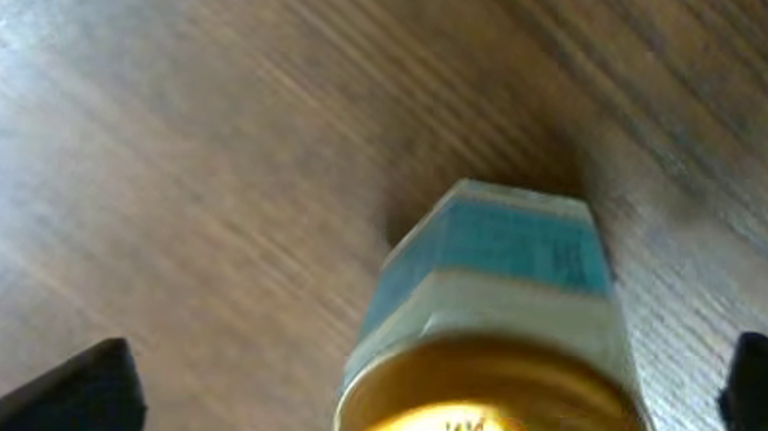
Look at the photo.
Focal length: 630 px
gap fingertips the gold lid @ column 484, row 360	2.8cm.
